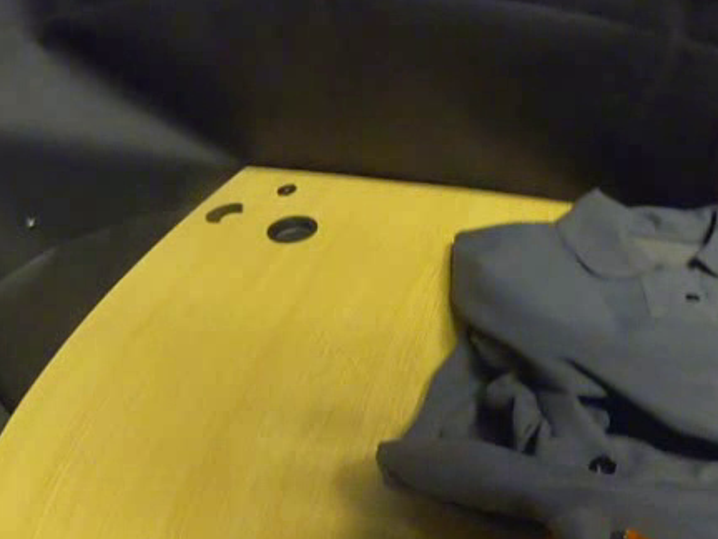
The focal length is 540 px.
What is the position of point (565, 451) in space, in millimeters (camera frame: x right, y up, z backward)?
(105, -112, -254)

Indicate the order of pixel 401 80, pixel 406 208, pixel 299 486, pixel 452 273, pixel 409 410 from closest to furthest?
pixel 299 486, pixel 409 410, pixel 452 273, pixel 401 80, pixel 406 208

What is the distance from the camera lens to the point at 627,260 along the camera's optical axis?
0.448 meters

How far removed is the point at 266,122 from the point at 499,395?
0.463 meters

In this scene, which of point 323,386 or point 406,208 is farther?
point 406,208

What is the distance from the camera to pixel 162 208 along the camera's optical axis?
2.357ft

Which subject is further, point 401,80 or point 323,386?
point 401,80

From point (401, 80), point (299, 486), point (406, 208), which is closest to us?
point (299, 486)

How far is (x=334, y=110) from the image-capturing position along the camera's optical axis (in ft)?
1.859

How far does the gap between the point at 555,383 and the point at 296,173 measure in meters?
0.487

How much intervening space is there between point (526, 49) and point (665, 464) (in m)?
0.397

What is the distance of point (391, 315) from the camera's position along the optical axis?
1.389 feet

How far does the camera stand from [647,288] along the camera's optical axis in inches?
16.25

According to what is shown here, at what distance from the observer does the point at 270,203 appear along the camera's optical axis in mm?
605

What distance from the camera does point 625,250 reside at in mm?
455

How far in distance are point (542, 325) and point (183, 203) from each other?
56.5cm

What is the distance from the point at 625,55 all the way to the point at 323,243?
34.0cm

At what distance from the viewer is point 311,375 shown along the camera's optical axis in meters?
0.377

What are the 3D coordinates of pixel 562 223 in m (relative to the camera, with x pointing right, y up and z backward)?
(0.202, 0.054, -0.505)

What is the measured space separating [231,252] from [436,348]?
248 millimetres

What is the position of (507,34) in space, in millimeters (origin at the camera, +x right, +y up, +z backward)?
(109, 236, -417)

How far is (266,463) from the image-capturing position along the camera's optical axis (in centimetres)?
31.7

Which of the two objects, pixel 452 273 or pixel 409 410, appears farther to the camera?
pixel 452 273
